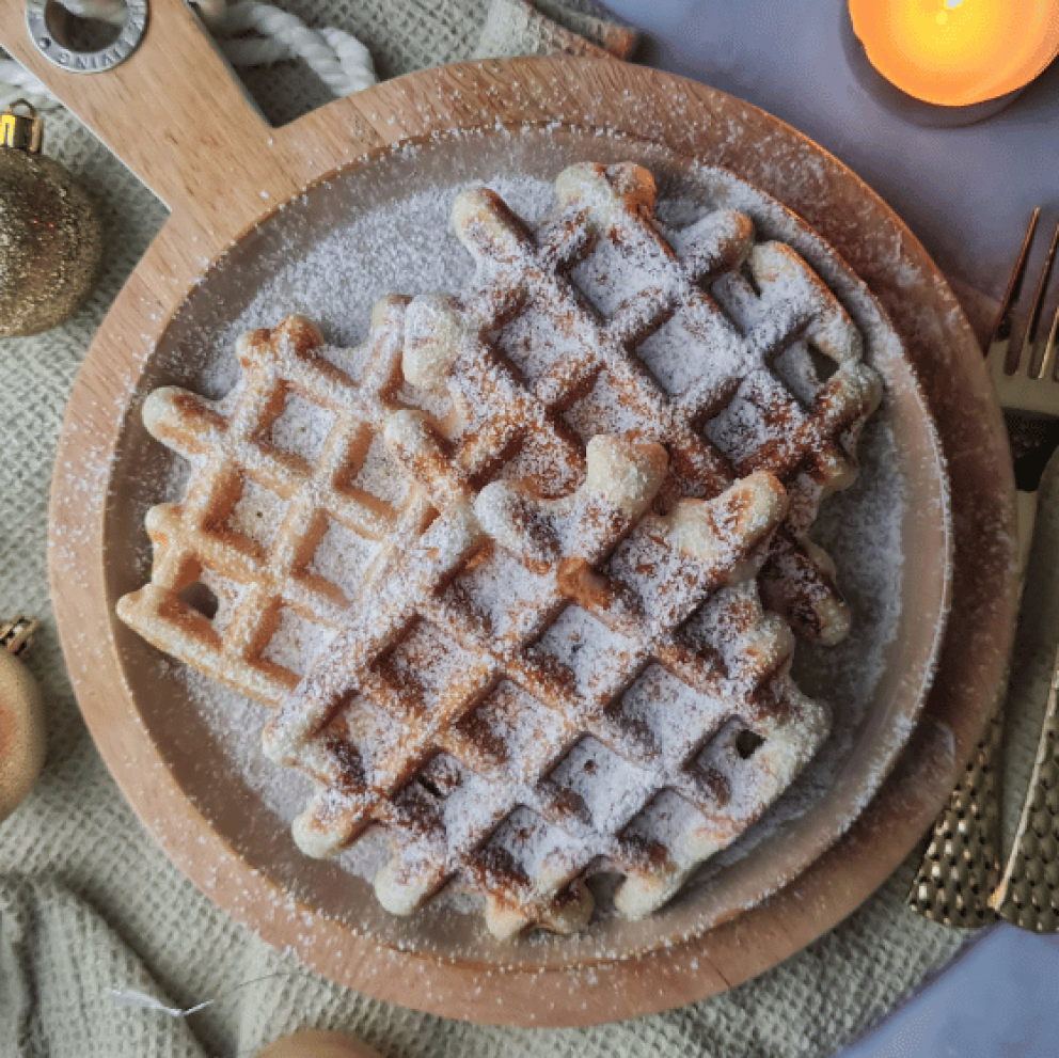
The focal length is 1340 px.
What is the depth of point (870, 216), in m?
0.373
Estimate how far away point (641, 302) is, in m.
0.346
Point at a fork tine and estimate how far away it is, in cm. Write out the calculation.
Location: (1009, 302)
Endpoints: (1005, 373), (1039, 206)
Span in pixels = √((1039 - 1005)² + (373 - 206)²) = 170 px
Actual span ≈ 5.0 cm
Distance = focal length × actual span / span in pixels = 1340 × 5.0 / 170 = 39.4 cm
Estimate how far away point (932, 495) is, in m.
0.368
